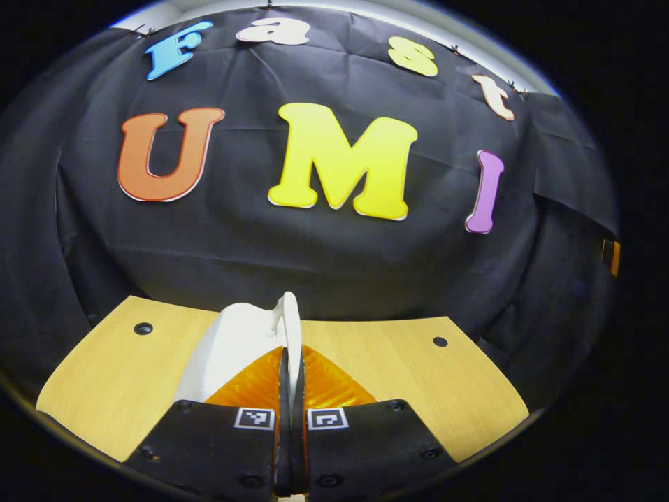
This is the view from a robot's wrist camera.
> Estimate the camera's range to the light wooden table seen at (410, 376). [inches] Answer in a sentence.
Along the camera's viewing axis, the light wooden table seen at (410, 376) is 16.8 inches out.
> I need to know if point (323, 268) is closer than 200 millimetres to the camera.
No.
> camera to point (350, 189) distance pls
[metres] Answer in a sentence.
In camera coordinates, point (350, 189) has a depth of 0.496 metres.
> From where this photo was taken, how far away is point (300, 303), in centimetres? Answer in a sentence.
The range from the camera to point (300, 303) is 56.7 centimetres.
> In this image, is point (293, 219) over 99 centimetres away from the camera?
No.
